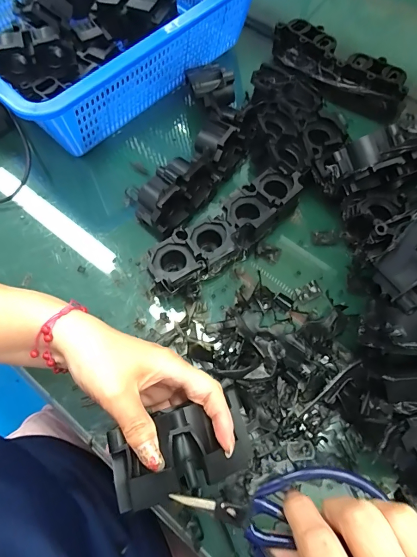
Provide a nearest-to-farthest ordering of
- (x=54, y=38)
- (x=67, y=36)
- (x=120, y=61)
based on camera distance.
(x=120, y=61) → (x=54, y=38) → (x=67, y=36)

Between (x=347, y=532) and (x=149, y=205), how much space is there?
34.5cm

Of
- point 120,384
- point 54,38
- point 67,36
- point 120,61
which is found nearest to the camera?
point 120,384

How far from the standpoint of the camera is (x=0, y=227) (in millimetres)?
444

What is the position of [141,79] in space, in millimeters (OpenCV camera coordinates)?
(-83, -246, 444)

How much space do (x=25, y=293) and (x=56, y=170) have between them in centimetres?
27.5

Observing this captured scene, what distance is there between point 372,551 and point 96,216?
1.694ft

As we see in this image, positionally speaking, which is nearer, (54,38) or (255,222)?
(255,222)

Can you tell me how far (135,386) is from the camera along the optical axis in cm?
24.7

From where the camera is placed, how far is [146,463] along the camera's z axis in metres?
0.233

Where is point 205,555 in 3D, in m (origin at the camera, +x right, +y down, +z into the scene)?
(-0.003, 0.241, 0.317)

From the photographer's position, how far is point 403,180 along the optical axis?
42.1cm

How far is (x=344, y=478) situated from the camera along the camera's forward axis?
193 millimetres

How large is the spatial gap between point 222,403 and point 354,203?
28.6 cm

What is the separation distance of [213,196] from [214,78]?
13.9 cm

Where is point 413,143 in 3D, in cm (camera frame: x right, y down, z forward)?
(20.1, -13.2, 36.0)

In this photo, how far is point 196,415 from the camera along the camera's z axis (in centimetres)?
25.0

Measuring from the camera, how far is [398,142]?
0.362m

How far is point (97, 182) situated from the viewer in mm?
522

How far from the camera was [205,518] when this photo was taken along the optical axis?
12.76 inches

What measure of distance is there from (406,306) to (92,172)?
42.3 centimetres

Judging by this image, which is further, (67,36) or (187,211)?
(67,36)

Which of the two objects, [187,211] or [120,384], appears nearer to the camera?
[120,384]
